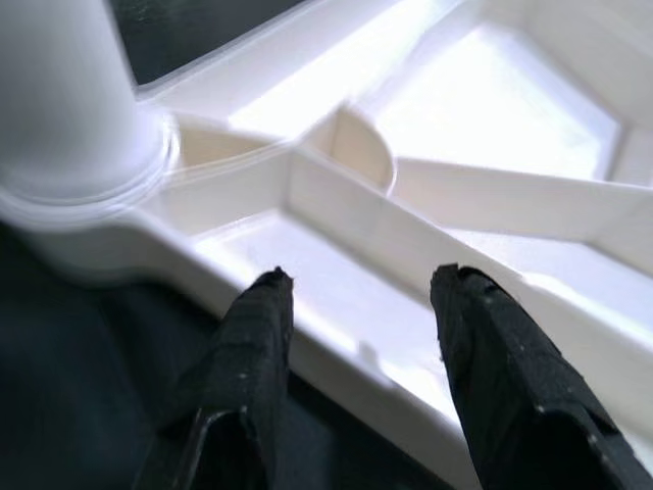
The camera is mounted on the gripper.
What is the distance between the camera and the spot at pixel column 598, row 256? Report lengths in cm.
around 20.5 cm

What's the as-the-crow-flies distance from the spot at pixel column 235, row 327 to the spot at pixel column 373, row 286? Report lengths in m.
around 0.100 m

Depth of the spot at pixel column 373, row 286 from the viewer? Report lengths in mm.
around 166 mm

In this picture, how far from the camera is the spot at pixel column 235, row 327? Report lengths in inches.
around 2.8 in

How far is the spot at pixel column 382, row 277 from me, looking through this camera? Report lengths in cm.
around 16.9 cm

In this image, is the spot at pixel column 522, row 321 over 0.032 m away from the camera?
yes

